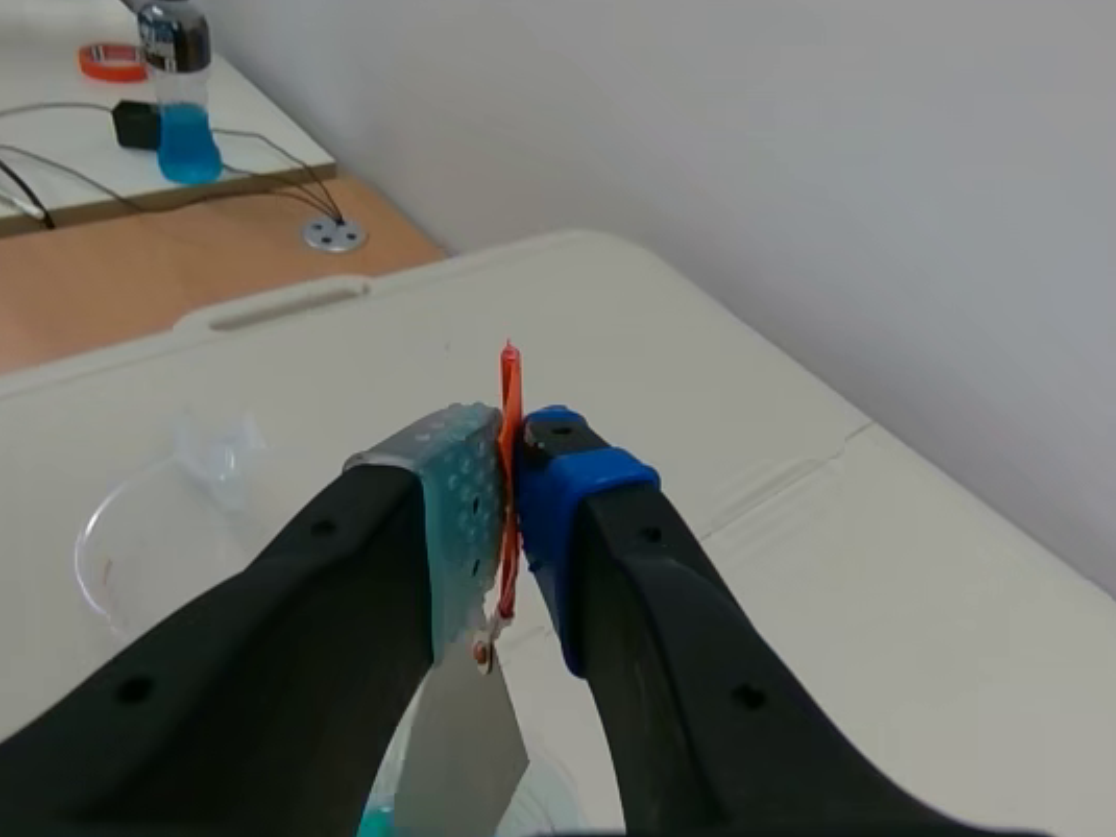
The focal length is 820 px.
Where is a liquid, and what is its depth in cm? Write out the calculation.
Pixel: (190, 155)
Endpoints: (190, 105), (190, 184)
Size in the image = 184 - 105 = 79 px
Physical size ~ 9.2 cm
Depth = focal length * physical size / size in the image = 820 * 9.2 / 79 = 95.5 cm
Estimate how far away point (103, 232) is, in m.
0.88
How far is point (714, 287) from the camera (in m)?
0.71
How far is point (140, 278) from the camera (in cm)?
84.0
